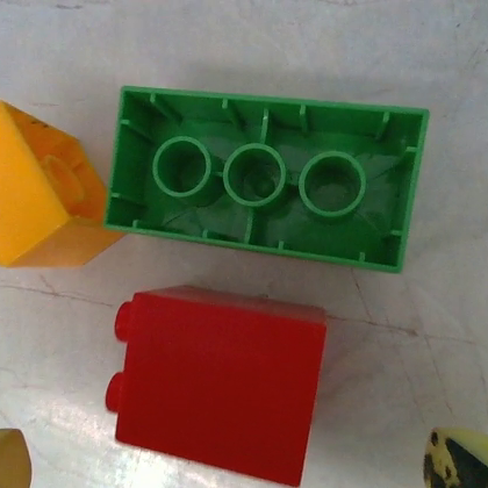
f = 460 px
Question: Up or down in the image to point at the orange lego at x=33, y=200?
Answer: up

Question: How far left or right, up or down, and forward or back must the fingertips move to reach the green lego at x=265, y=177 in cm? Roughly is fine.
Answer: right: 1, up: 5, forward: 4

Question: Is my end effector aligned on the red lego at x=219, y=384 inside 3.5 centimeters?
Answer: Yes

Question: Could you tell me how far to the left or right the orange lego at x=33, y=200 is from the fingers in cm? Roughly is fine.
Answer: left: 4

Question: After going 5.1 centimeters forward, am I still short of the orange lego at x=33, y=200?
Answer: No

